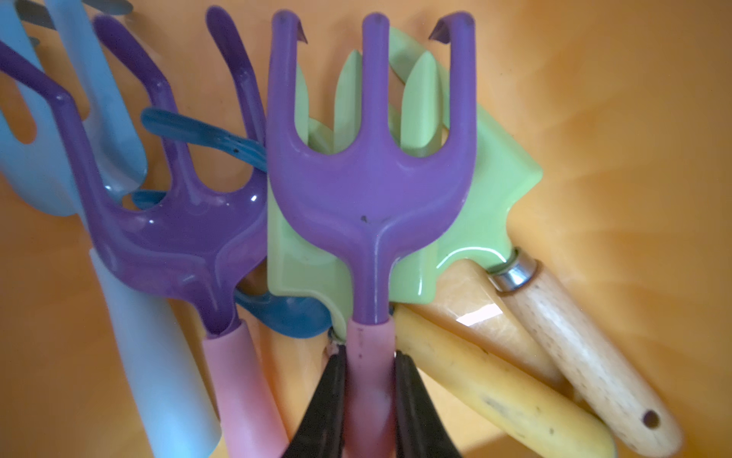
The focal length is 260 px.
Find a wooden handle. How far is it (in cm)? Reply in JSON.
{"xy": [626, 403], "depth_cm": 9.6}
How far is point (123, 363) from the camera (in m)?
0.114
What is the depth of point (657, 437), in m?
0.094
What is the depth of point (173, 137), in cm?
9.4
